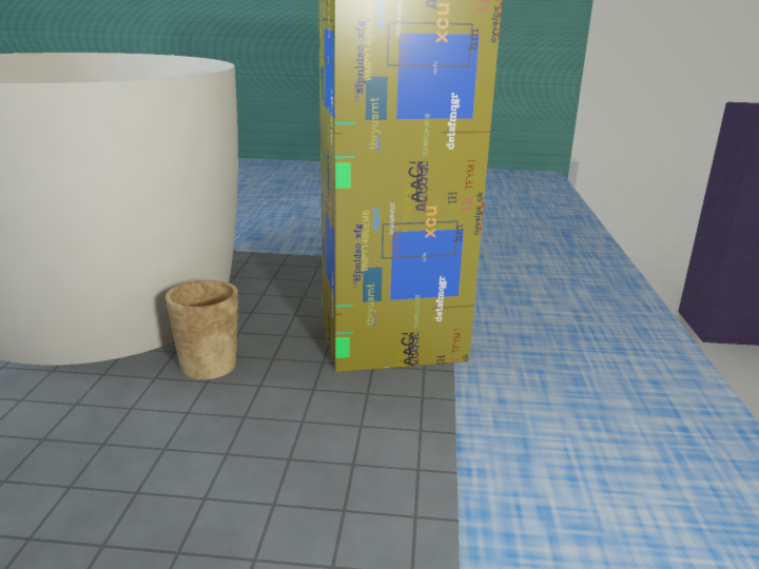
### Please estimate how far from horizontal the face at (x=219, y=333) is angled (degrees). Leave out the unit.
85

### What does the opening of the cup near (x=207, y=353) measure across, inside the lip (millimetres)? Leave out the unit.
41

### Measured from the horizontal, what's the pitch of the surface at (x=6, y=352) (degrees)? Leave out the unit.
77

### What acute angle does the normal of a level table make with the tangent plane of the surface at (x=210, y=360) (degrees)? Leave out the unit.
5

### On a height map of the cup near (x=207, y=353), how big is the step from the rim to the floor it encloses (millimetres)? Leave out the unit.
52

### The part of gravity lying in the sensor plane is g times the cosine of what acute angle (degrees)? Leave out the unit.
23

